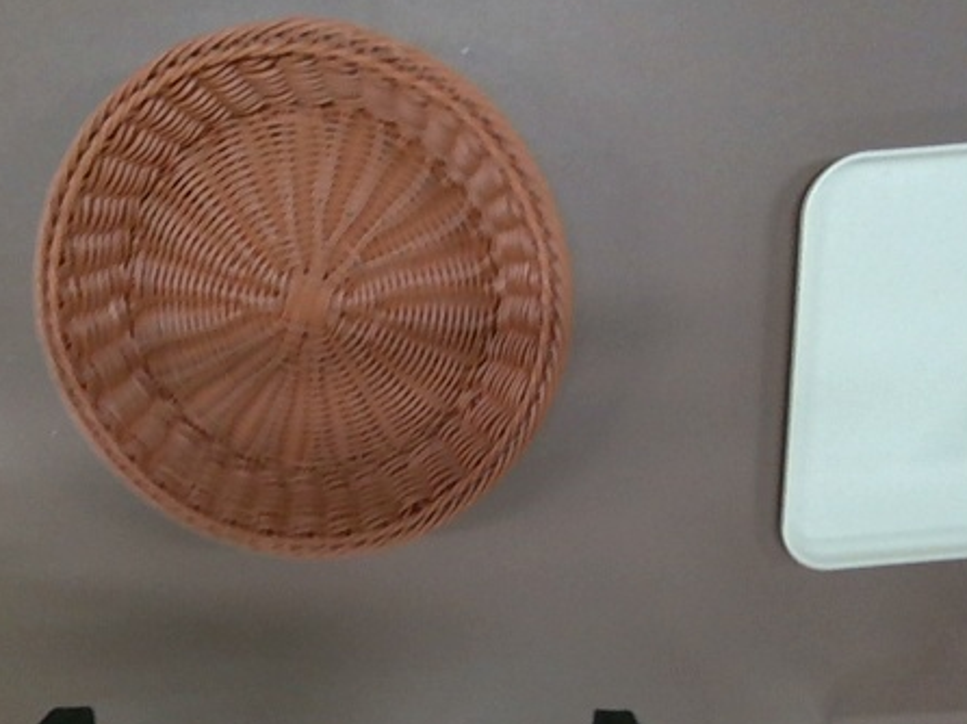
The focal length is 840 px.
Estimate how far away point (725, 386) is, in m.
0.53
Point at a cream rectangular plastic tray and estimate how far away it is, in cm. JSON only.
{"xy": [950, 256], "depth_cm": 50.6}
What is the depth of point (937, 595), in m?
0.58
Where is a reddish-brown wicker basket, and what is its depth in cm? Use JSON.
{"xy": [304, 278], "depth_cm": 49.2}
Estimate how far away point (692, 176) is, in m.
0.49
